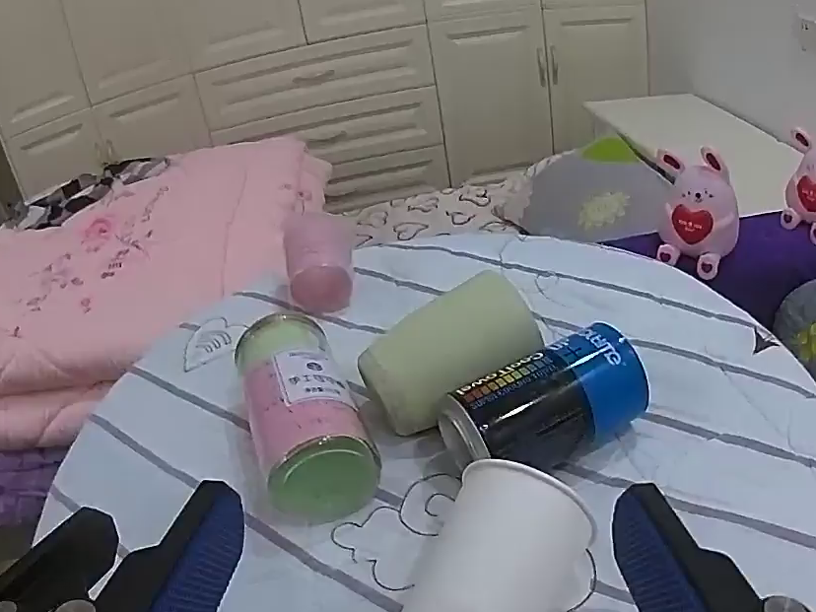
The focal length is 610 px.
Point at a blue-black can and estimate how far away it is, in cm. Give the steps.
Pixel: (570, 396)
Edges: (522, 360), (569, 457)
Span in pixels = √((569 − 522)² + (457 − 360)²) = 108 px
True span ≈ 6.0 cm
Depth = focal length × true span ÷ span in pixels = 610 × 6.0 ÷ 108 = 33.9 cm
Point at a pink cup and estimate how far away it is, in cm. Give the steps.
Pixel: (317, 240)
Edges: (286, 262), (351, 262)
Span in pixels = 351 − 286 = 65 px
True span ≈ 5.6 cm
Depth = focal length × true span ÷ span in pixels = 610 × 5.6 ÷ 65 = 52.6 cm
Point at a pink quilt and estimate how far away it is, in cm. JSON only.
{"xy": [49, 315], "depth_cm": 91.4}
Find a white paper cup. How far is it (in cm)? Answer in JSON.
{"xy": [510, 547], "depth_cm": 24.4}
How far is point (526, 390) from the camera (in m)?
0.320
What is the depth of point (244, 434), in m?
0.404
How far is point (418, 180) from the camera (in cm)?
210.3
